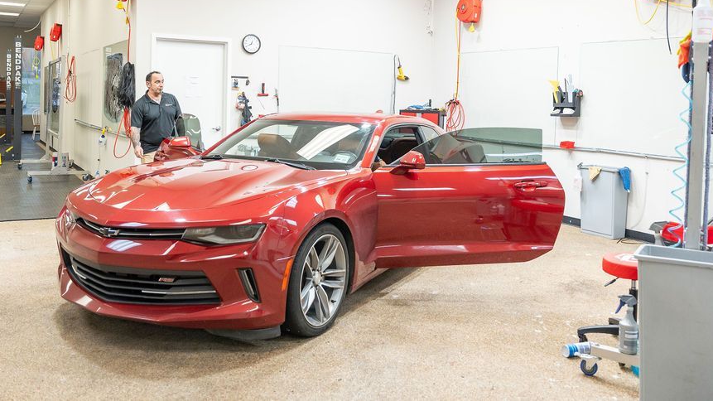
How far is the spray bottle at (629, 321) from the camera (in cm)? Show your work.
Endpoints: (630, 295), (627, 355)
Physical span ~ 27.3 cm
Apparent span = sqrt((630 - 627)**2 + (355 - 295)**2) = 60 px
Focal length ~ 620 px
Depth = focal length * physical span / apparent span = 620 * 27.3 / 60 = 282.1 cm
